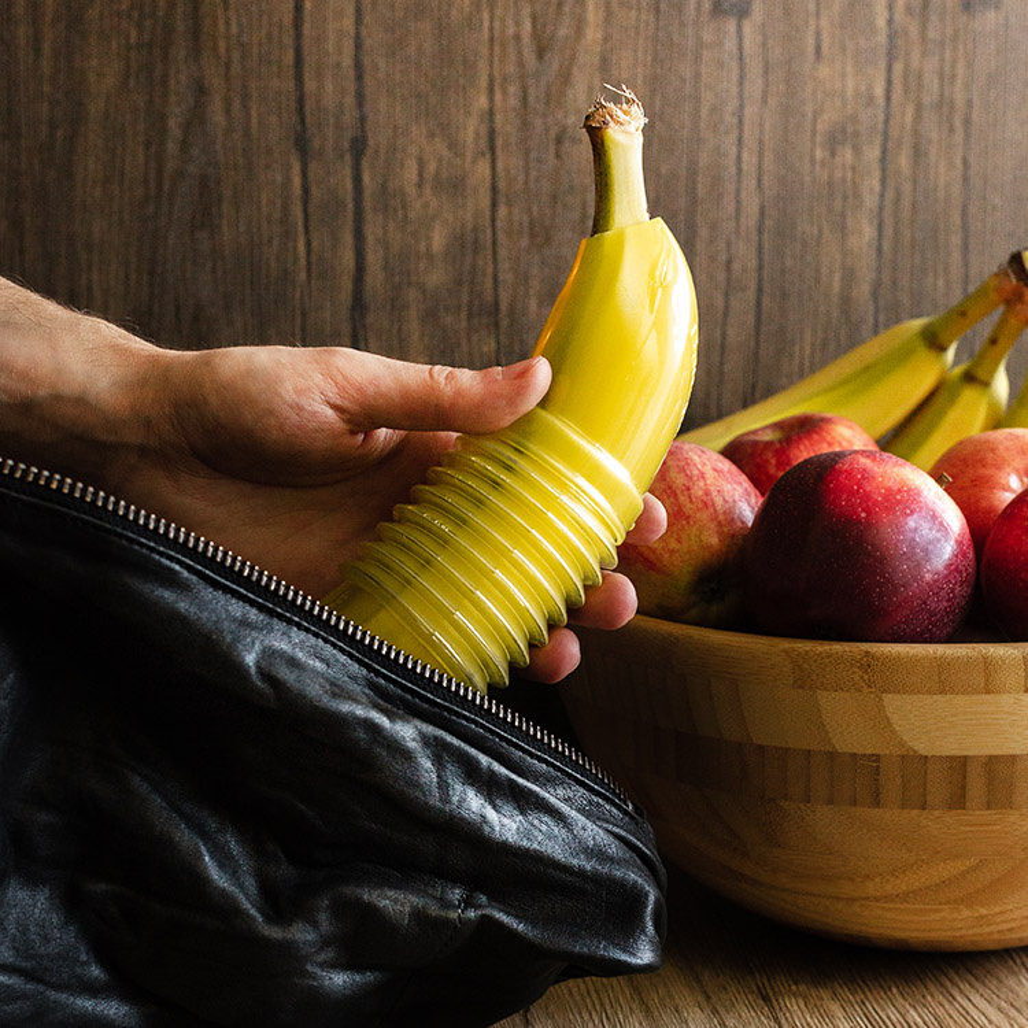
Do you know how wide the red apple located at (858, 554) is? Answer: approximately 0.078 meters
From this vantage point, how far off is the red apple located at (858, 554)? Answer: approximately 0.544 meters
